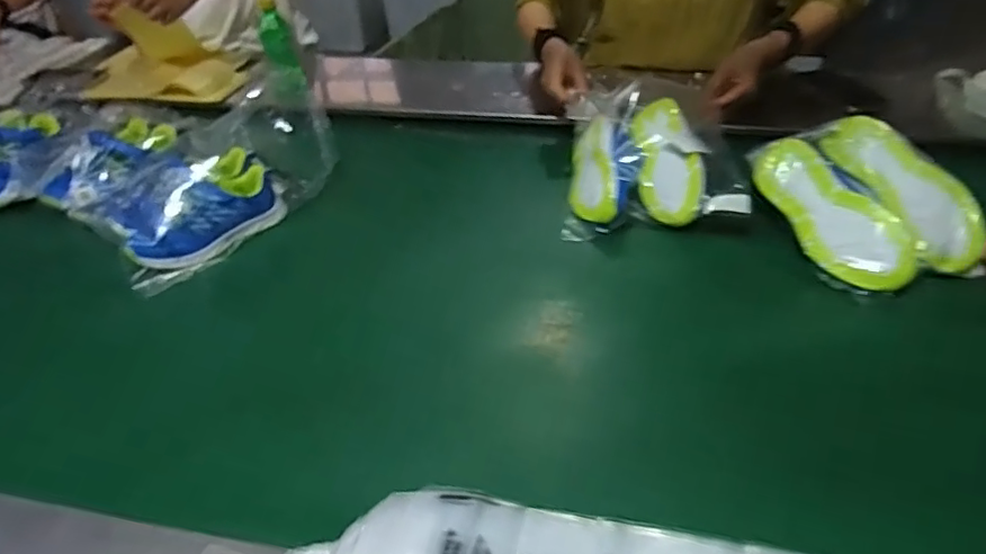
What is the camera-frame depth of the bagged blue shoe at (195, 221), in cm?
85.0
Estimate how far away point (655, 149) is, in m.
0.83
